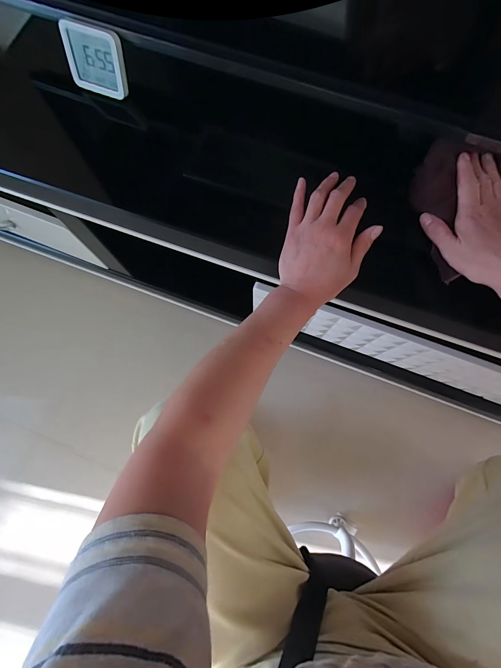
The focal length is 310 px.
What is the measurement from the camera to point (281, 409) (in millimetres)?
880

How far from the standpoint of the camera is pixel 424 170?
1.207ft

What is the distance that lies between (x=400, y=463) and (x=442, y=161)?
68.9cm

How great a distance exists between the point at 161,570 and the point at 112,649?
37mm

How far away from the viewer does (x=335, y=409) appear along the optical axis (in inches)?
34.07

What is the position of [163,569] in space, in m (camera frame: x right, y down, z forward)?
(-0.050, 0.134, 0.177)

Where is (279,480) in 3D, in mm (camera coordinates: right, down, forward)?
(77, 397, 844)

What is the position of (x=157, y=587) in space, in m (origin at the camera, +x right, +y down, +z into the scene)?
(-0.051, 0.137, 0.169)

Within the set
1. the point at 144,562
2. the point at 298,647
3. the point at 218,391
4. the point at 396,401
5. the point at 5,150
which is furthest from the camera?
the point at 5,150

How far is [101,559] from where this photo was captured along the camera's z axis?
17.8 cm

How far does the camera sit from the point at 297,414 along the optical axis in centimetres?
87.9

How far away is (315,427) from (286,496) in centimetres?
19.6

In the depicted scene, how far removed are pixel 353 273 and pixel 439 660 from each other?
453 mm

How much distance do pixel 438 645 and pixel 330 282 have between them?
0.441 meters

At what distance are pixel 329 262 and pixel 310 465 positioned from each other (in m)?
0.678

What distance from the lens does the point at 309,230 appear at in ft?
1.152

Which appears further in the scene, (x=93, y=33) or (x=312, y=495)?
(x=312, y=495)

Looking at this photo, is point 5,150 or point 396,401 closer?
point 396,401

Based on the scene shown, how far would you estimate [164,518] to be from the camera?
19.8 cm

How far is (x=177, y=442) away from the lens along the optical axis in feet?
0.778

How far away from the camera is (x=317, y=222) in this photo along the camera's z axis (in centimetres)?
35.0

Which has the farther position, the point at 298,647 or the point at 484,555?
the point at 484,555

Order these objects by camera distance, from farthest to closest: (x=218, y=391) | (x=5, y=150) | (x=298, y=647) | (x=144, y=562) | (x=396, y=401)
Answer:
(x=5, y=150) > (x=396, y=401) > (x=298, y=647) > (x=218, y=391) > (x=144, y=562)
